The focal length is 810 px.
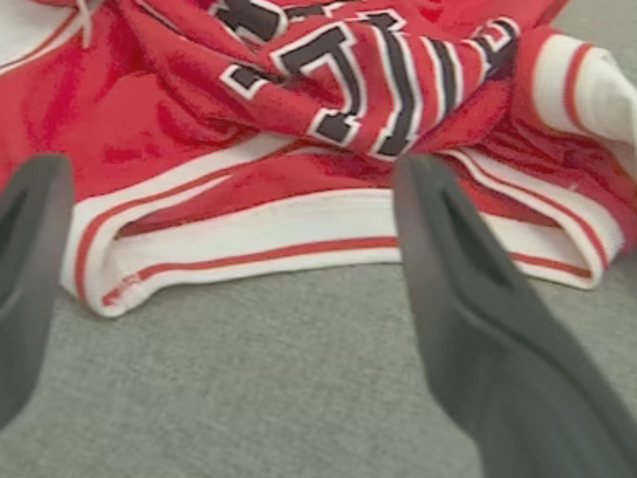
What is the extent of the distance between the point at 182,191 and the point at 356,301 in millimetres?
61

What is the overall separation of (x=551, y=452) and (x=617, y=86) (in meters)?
0.20

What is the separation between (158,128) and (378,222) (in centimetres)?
7.4

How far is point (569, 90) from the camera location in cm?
25.4

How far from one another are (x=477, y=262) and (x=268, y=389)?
0.13 metres

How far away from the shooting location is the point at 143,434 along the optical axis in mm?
198

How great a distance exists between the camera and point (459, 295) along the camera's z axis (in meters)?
0.09

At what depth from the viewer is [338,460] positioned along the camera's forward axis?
205mm

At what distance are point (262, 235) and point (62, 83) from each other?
0.288 ft

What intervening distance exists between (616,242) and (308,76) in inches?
4.15

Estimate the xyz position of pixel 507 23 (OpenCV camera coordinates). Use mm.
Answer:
(63, -73, 275)

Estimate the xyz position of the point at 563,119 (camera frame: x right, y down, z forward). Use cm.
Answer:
(7.5, -3.8, 26.0)

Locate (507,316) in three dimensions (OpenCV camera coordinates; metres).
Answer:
(0.018, 0.007, 0.082)

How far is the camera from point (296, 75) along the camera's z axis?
258mm

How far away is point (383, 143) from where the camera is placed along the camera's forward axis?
0.25 m

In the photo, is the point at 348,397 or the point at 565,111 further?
the point at 565,111

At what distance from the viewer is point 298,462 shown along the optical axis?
202 mm

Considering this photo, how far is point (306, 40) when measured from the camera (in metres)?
0.26

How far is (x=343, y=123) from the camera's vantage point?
0.806 ft
